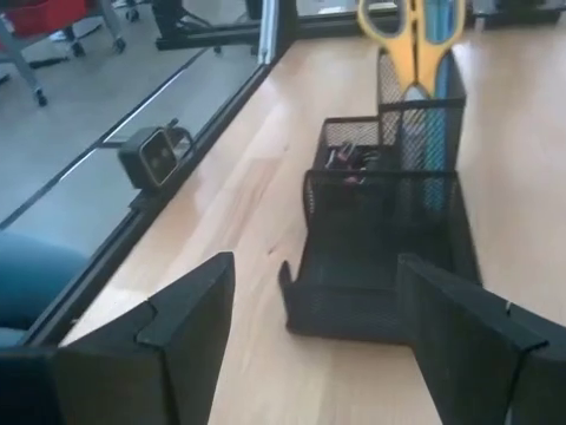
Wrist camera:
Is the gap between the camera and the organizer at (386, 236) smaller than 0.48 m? Yes.
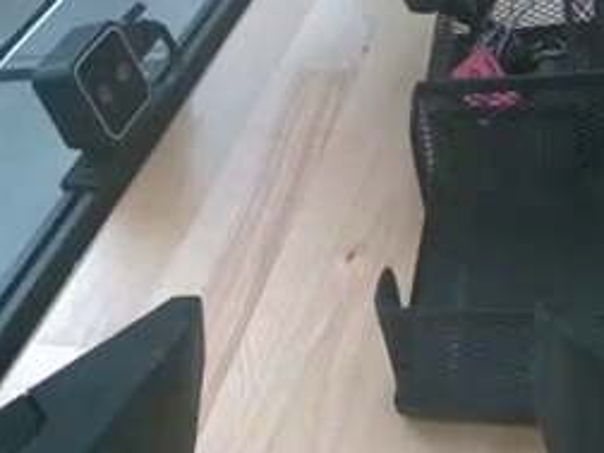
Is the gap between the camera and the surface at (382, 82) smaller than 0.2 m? No.
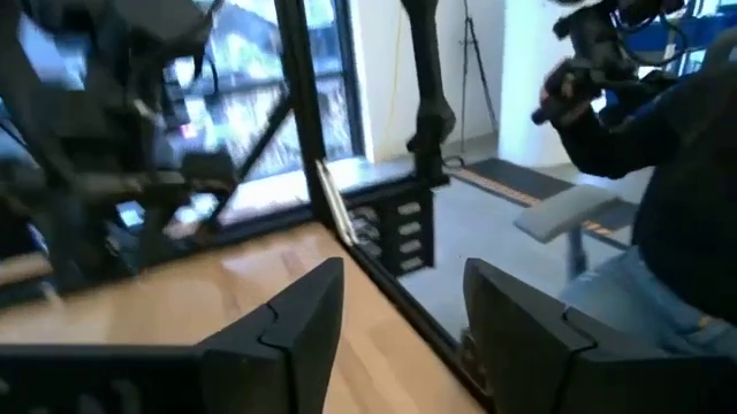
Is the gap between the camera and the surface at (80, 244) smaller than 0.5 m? Yes.
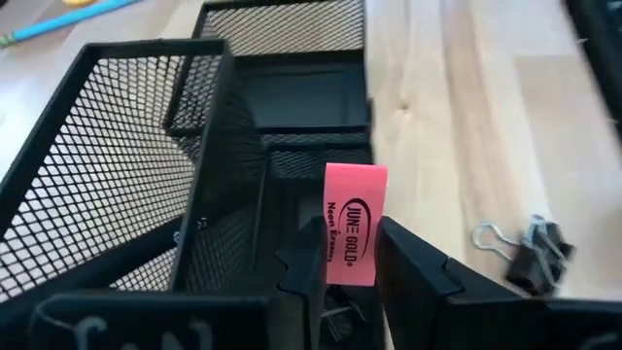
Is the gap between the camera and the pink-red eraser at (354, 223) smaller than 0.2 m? Yes.
